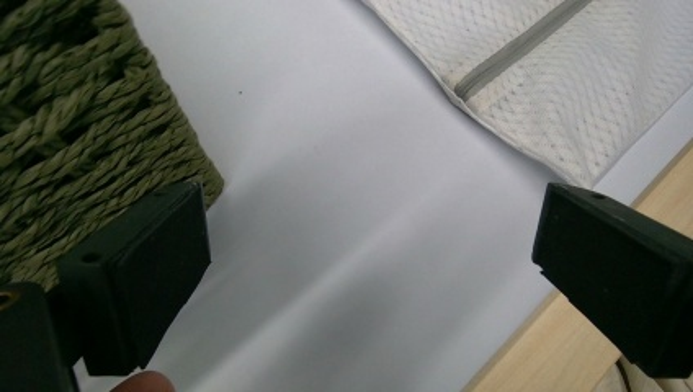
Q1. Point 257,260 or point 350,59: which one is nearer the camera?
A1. Between point 350,59 and point 257,260, the nearer to the camera turns out to be point 257,260.

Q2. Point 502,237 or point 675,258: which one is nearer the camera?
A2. Between point 675,258 and point 502,237, the nearer to the camera turns out to be point 675,258.

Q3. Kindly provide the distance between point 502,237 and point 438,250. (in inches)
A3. In the real scene, point 502,237 and point 438,250 are separated by 1.3 inches, point to point.

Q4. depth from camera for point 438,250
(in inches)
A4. The distance from the camera to point 438,250 is 6.4 inches.

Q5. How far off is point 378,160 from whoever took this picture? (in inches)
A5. As far as I can tell, point 378,160 is 7.0 inches from the camera.

